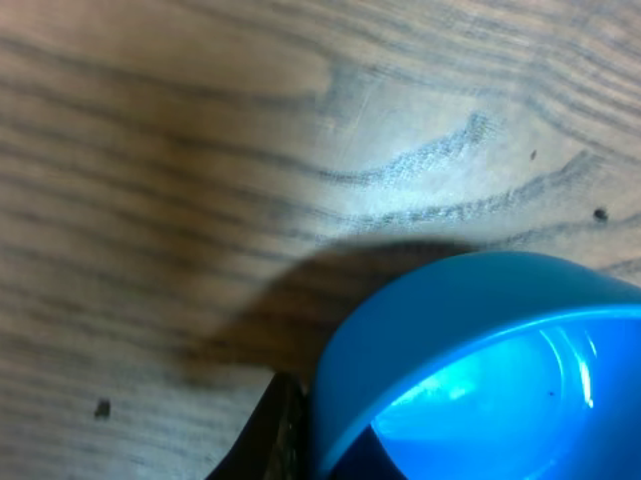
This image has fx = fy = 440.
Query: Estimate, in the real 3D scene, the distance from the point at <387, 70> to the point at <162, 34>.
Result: My estimate is 5.1 centimeters.
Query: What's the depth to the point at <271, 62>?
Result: The camera is 9.7 centimeters from the point at <271, 62>.
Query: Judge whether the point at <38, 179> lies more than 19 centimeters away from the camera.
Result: no
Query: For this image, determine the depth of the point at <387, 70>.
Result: Looks like 10.0 centimeters.
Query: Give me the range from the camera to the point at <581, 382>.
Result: That's 10.5 centimeters.
